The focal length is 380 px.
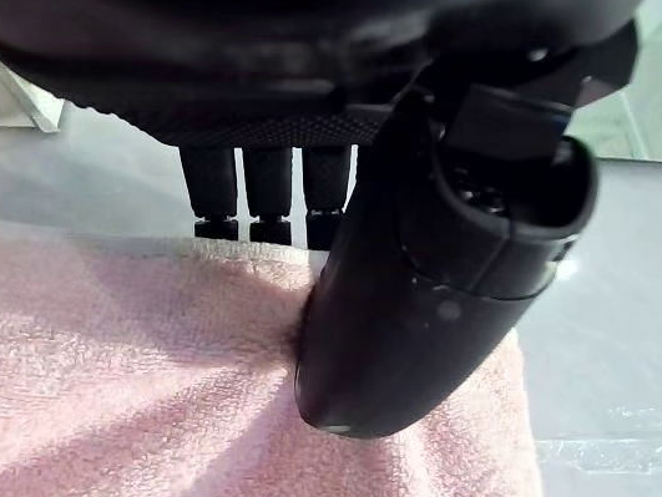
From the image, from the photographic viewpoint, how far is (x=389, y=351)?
0.063 meters

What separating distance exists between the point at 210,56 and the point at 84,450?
0.285 feet

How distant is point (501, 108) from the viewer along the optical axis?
5.0cm

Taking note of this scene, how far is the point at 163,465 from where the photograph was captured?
8.5 cm

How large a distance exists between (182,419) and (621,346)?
22.3cm

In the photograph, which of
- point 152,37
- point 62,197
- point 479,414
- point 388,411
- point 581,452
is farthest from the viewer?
point 62,197

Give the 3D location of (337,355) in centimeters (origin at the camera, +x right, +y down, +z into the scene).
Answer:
(0.1, 2.1, 7.2)

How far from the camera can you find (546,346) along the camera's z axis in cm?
19.5

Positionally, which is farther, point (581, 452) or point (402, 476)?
point (581, 452)

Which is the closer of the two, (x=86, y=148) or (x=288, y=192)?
(x=288, y=192)

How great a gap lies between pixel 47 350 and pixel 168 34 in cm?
7.7

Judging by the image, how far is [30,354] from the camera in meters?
0.084

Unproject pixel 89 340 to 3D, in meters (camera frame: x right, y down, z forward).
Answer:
(-0.057, 0.022, 0.086)

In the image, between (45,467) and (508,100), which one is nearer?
(508,100)

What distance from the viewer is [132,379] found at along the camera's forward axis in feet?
0.282

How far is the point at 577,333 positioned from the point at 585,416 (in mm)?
42

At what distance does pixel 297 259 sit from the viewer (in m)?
0.105

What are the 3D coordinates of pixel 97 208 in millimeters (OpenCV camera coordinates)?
(-125, -21, 201)

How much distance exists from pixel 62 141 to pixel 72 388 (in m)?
0.188

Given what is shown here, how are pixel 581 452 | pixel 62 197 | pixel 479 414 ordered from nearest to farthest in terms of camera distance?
pixel 479 414 < pixel 581 452 < pixel 62 197

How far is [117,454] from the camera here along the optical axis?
83 millimetres

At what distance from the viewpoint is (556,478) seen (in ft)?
0.552
